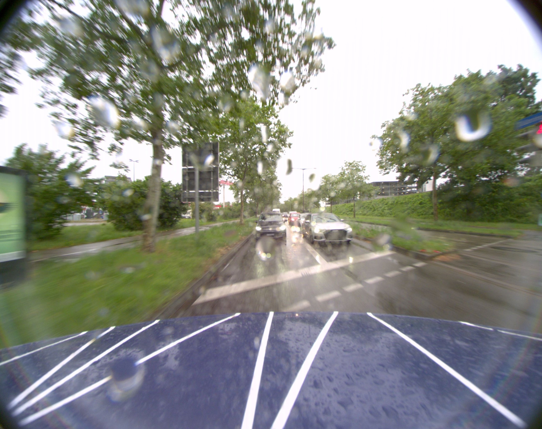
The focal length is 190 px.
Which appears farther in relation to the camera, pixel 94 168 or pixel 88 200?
pixel 94 168

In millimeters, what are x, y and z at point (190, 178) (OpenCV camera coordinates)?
(-4033, -1876, 9394)

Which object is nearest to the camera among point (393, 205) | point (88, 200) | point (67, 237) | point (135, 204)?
point (88, 200)

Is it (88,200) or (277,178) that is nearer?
(88,200)

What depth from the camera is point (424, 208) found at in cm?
3559

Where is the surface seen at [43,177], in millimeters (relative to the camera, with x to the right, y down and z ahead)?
(-11107, -1873, 9263)

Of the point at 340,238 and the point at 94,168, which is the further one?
the point at 94,168

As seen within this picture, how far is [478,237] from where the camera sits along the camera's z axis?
1245 centimetres

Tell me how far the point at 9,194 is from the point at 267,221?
1041 cm

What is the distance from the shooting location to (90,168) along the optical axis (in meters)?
10.7

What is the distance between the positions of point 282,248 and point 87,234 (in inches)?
539

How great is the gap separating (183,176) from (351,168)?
32.9 metres

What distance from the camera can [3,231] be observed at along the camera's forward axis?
12.2 feet

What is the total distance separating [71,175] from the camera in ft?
33.4

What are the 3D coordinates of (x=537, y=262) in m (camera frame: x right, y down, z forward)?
(8.40, 1.46, 6.03)

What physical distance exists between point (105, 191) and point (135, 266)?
9.30 metres

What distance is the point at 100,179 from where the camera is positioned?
1072 cm

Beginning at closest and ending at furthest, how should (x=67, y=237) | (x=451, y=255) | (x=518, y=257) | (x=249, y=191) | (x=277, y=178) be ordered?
(x=451, y=255) < (x=518, y=257) < (x=67, y=237) < (x=249, y=191) < (x=277, y=178)

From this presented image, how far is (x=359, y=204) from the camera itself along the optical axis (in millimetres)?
70651

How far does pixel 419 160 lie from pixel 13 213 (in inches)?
966

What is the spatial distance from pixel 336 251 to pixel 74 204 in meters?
13.6

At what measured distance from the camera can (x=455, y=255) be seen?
637 centimetres

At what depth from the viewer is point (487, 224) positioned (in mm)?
20262
